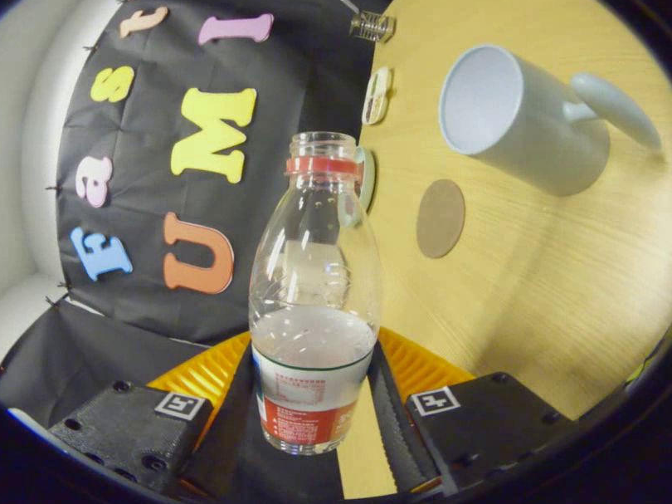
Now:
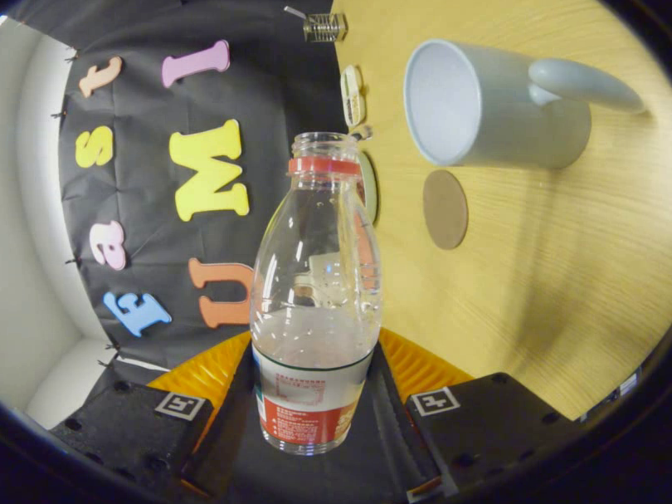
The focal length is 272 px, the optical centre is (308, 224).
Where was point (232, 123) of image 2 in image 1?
[251, 92]
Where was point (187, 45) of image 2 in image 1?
[234, 11]
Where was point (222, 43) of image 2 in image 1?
[268, 17]
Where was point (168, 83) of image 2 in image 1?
[202, 40]
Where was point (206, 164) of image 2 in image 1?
[212, 125]
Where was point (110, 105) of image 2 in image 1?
[141, 49]
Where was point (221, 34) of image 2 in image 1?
[270, 9]
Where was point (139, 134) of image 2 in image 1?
[159, 81]
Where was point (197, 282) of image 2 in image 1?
[169, 238]
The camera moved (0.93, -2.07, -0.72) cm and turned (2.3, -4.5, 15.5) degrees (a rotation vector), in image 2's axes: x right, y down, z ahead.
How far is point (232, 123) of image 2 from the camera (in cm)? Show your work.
Match in image 1: (251, 92)
Lens distortion: too large to triangulate
Depth by eye: about 80.4 cm
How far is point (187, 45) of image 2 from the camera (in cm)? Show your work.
Match in image 1: (234, 11)
Lens distortion: too large to triangulate
Depth by eye: about 74.0 cm
